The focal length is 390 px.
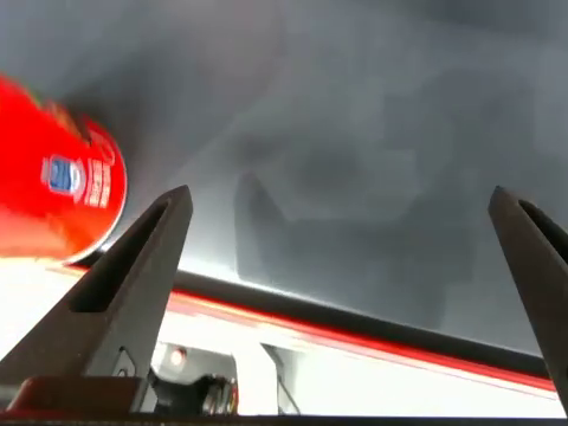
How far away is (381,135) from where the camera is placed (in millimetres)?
164

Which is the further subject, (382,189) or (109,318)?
(382,189)

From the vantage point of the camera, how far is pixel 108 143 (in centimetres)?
16.4

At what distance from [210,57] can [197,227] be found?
75 millimetres

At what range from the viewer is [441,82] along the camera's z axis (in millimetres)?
164

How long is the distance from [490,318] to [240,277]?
4.11 inches

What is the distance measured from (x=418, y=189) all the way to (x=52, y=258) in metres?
0.145

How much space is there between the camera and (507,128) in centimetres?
16.0

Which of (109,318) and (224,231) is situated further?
(224,231)

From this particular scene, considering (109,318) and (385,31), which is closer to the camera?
(109,318)

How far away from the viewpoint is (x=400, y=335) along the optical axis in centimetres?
15.9

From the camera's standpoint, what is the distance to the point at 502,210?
0.112 metres

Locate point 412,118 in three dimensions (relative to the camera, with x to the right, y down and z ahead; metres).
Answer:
(0.055, -0.040, 0.164)

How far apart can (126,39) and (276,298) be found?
133 mm

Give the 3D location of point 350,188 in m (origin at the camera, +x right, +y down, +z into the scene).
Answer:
(0.028, -0.010, 0.163)

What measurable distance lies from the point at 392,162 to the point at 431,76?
0.042 meters

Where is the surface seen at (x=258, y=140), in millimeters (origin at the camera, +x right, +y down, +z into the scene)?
(-11, -31, 168)

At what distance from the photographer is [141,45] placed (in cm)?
17.7

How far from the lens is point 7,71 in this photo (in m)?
0.180

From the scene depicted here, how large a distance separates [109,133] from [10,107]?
0.064m

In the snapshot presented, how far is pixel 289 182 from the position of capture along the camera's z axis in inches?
6.50
